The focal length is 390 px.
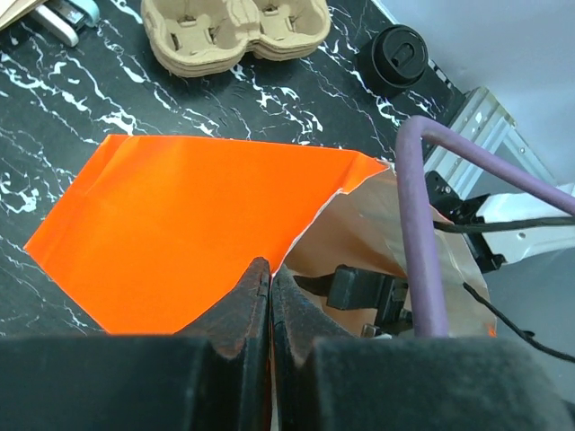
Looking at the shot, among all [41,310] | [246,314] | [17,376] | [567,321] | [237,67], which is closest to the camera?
[17,376]

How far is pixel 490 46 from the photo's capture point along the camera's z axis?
0.593 meters

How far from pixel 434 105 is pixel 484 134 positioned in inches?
4.27

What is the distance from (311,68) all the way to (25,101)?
0.348 m

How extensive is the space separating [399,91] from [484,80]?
18.8cm

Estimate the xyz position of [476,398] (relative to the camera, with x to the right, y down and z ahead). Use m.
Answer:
(0.015, 0.014, 0.030)

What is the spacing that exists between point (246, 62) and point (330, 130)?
0.143 metres

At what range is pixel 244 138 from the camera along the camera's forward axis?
19.20 inches

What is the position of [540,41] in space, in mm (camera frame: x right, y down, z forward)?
(352, -242, 549)

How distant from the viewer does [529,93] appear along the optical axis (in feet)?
2.029

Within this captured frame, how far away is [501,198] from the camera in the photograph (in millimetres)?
418

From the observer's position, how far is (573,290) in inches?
27.48

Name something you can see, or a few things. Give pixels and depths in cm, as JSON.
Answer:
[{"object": "black-lidded cup", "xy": [397, 56], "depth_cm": 53.2}]

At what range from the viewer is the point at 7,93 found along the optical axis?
39.2 cm

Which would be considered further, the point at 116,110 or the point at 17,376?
the point at 116,110

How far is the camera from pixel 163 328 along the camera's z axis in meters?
0.164

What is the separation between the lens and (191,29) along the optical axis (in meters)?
0.453

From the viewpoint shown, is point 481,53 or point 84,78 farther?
point 481,53
